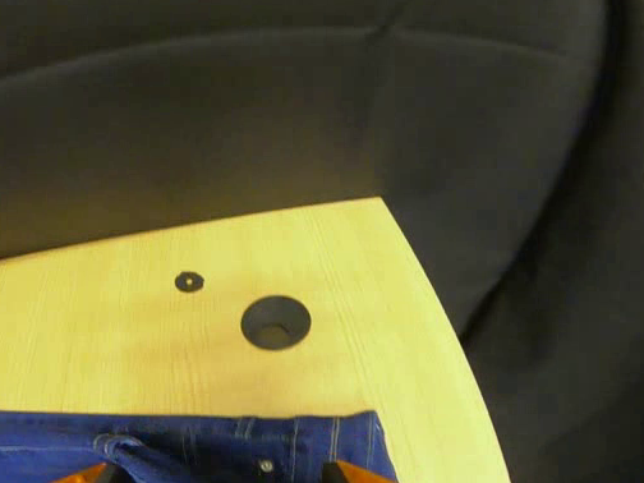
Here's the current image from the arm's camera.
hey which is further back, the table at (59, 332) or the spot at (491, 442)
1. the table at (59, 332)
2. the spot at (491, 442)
1.
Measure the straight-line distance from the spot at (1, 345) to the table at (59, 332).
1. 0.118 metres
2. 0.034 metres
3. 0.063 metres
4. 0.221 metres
3.
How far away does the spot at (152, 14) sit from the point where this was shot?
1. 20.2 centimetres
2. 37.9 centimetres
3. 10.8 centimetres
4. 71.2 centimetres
1.
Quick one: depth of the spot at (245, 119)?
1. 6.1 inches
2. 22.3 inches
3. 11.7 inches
3.
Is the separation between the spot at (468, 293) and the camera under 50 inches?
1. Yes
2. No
1.
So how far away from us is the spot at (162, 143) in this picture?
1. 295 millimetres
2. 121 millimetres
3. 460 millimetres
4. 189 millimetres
1.
